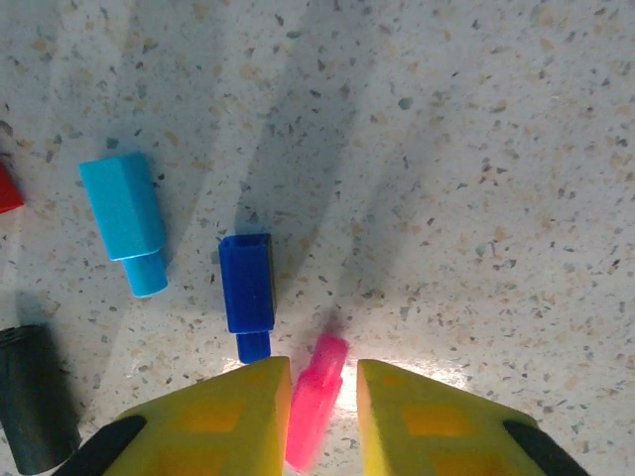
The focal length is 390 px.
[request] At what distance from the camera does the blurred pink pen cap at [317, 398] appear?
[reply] About 108 mm from the camera.
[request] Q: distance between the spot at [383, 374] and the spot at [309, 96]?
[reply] Best guess: 67 mm.
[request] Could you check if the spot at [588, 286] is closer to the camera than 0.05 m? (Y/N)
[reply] N
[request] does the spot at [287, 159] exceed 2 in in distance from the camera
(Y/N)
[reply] Y
